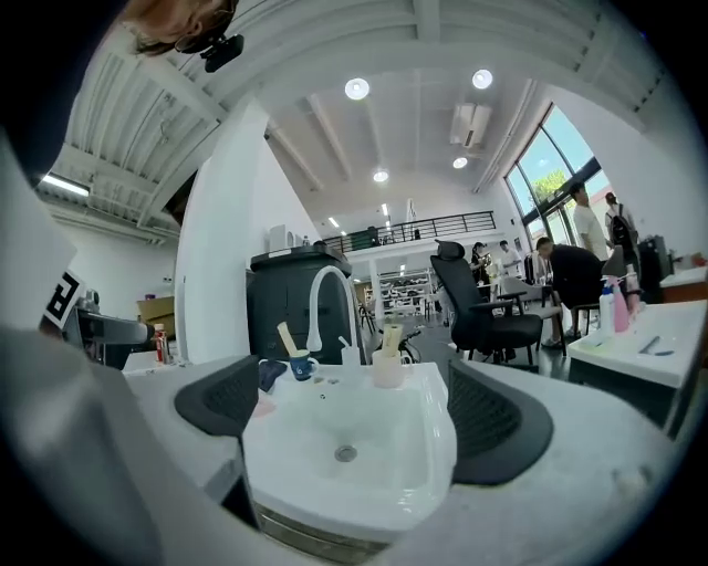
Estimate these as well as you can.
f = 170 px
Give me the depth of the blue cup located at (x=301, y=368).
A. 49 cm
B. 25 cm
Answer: A
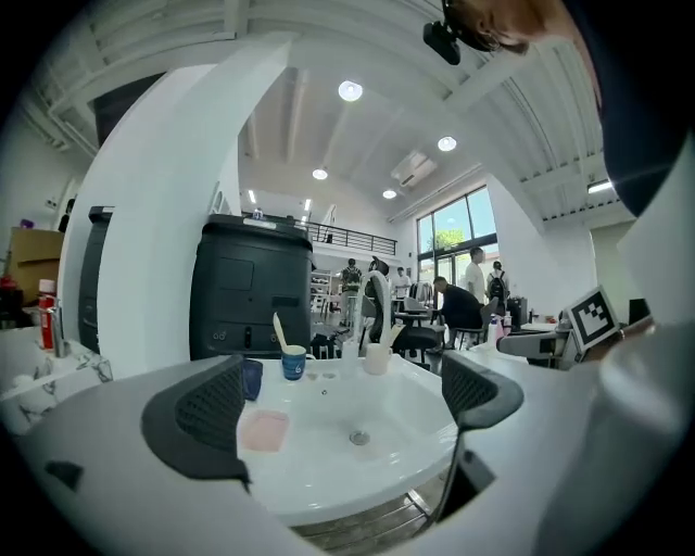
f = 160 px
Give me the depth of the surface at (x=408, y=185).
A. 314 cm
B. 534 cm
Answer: B
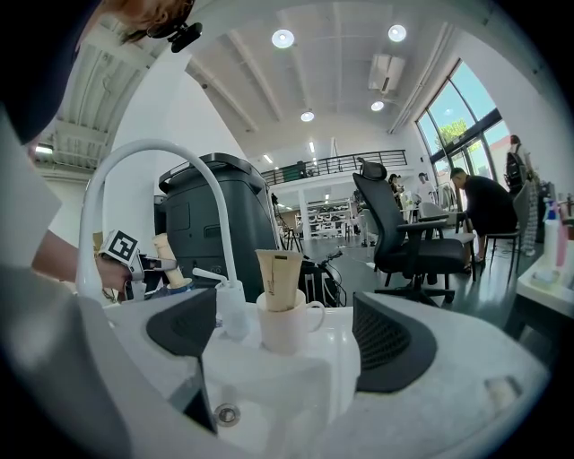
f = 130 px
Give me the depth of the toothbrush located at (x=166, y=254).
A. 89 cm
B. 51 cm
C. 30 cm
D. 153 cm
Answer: C
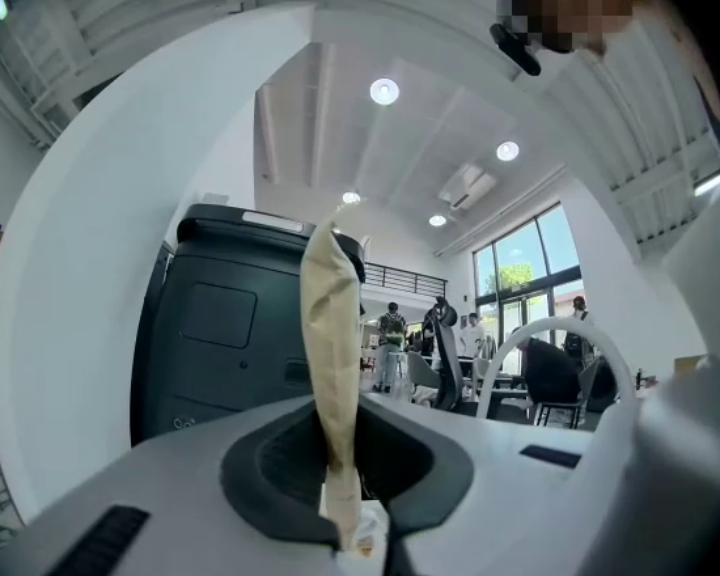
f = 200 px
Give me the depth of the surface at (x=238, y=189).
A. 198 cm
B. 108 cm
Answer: A
